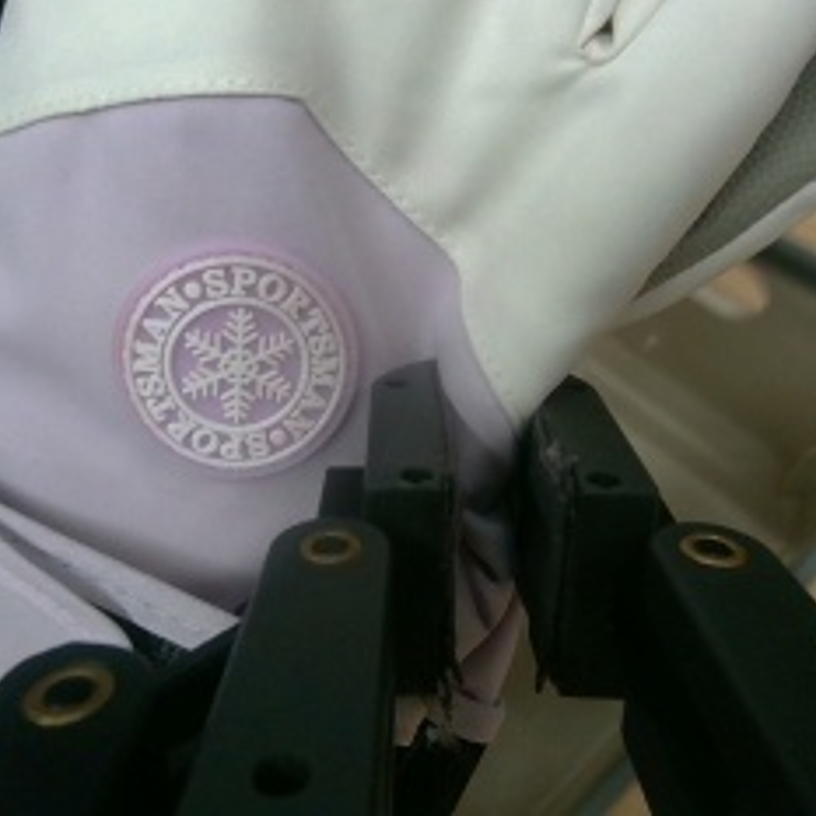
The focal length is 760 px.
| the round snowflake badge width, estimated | 0.027 m |
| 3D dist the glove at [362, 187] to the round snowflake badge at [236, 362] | 0.025 m |
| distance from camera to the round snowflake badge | 0.090 m |
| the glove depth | 0.089 m |
